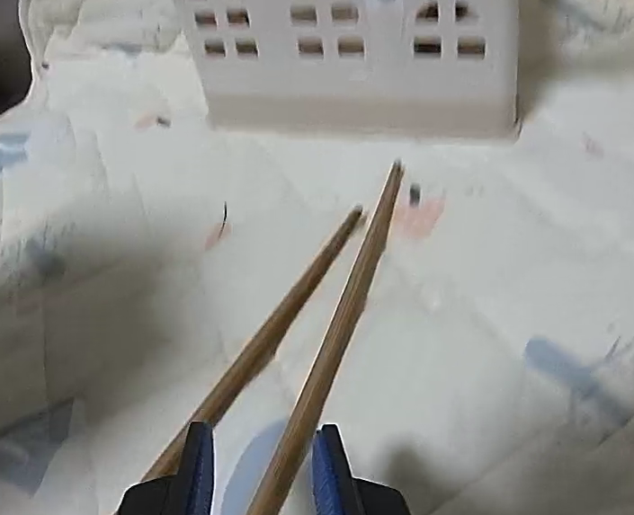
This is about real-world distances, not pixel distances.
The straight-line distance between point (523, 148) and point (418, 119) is 5.9 centimeters.
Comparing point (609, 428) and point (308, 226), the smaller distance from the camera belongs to point (609, 428).
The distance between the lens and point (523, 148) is 27.9 centimeters.
